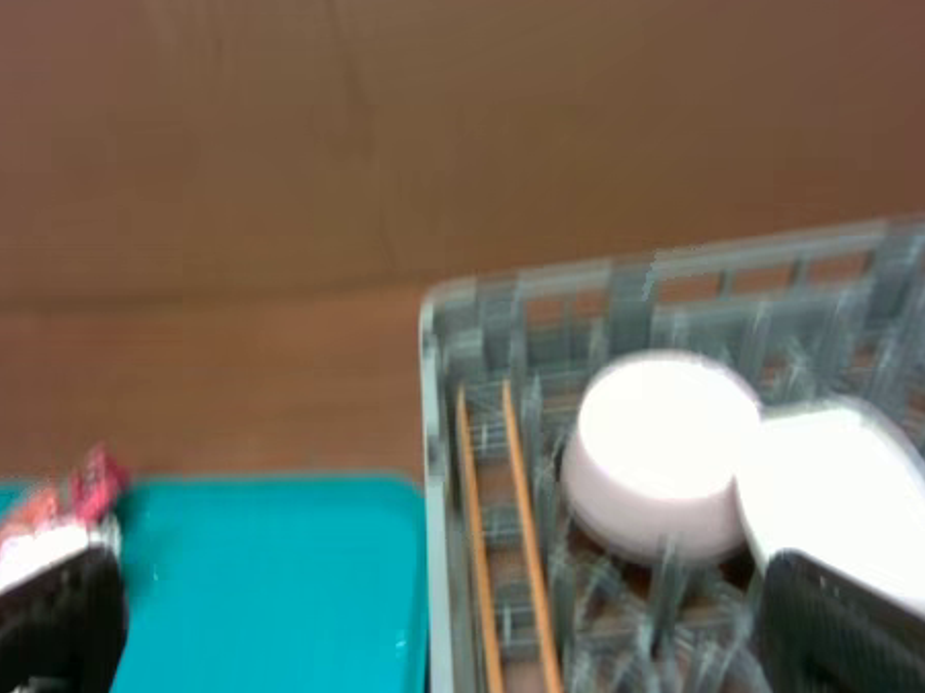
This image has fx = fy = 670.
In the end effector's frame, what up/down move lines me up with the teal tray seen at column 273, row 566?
The up/down offset of the teal tray seen at column 273, row 566 from the tool axis, in the tool frame, is 9.5 in down.
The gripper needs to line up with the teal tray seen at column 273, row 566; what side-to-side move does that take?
For the teal tray seen at column 273, row 566: 4.3 in left.
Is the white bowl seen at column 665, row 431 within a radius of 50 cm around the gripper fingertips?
yes
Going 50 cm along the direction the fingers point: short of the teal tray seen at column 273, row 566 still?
no
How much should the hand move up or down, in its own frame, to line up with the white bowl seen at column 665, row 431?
The up/down move of the end effector in its own frame that lines it up with the white bowl seen at column 665, row 431 is 4.6 in down.
